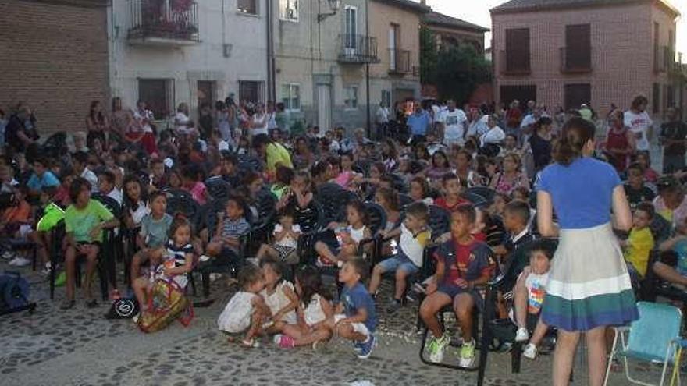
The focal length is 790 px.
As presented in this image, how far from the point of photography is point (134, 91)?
19.0 meters

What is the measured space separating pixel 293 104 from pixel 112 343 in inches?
795

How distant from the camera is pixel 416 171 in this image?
1134 cm

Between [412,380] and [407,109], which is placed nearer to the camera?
[412,380]

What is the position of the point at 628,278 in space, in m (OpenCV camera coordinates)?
(1.52, 0.46, 4.21)

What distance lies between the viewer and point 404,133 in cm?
2639

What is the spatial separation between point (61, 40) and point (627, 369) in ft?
49.3

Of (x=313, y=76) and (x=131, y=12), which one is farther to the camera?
(x=313, y=76)

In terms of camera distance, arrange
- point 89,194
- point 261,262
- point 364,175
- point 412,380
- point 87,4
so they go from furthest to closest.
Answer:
point 87,4 → point 364,175 → point 89,194 → point 261,262 → point 412,380

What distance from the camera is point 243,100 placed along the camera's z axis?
2191 cm

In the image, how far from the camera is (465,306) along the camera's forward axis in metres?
5.35

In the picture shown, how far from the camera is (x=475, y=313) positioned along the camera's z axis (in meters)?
5.45

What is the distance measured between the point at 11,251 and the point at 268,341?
4.76m

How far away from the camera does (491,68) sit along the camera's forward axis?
40.2 metres

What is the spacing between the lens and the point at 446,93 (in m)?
39.4

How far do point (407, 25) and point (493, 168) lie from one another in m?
24.6

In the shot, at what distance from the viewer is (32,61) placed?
16469 millimetres

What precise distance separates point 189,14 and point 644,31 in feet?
80.7

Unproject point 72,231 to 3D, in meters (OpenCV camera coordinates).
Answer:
(-2.57, 0.36, 7.52)

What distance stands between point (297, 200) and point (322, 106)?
19942 mm

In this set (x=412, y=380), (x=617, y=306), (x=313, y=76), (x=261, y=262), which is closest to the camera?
(x=617, y=306)

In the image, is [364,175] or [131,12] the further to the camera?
[131,12]

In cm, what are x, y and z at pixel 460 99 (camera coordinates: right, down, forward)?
(586, -470, 3966)
